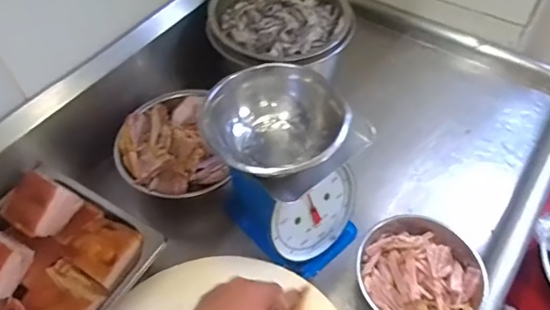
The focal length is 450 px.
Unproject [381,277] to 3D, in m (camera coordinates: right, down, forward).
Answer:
(0.148, 0.169, 0.622)

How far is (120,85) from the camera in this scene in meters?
0.874

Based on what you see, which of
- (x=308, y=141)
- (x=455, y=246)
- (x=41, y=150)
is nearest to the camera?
(x=308, y=141)

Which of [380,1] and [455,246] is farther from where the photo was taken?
[380,1]

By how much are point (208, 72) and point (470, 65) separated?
22.30 inches

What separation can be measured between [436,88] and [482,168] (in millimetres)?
191

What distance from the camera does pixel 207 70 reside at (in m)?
0.979

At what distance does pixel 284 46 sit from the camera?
2.596ft

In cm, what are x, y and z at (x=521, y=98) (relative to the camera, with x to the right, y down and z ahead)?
(49.8, -11.5, 91.0)

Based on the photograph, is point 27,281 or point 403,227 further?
point 403,227

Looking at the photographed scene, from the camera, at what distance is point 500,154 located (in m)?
0.821

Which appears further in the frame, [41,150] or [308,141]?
[41,150]

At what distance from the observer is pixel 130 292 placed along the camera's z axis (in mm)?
597

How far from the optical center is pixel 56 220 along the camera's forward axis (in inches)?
24.42

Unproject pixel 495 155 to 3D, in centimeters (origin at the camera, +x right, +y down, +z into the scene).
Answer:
(39.9, 0.1, 81.5)

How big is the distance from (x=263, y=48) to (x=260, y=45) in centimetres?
1.0

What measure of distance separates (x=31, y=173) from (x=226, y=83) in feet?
1.131

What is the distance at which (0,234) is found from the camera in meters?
0.590

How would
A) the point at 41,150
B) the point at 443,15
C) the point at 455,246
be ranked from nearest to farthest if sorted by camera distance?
the point at 455,246 < the point at 41,150 < the point at 443,15

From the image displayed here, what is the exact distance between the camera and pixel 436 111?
0.869 metres

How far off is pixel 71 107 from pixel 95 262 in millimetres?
325

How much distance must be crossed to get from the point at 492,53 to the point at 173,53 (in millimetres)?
675

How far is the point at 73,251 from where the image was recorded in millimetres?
623
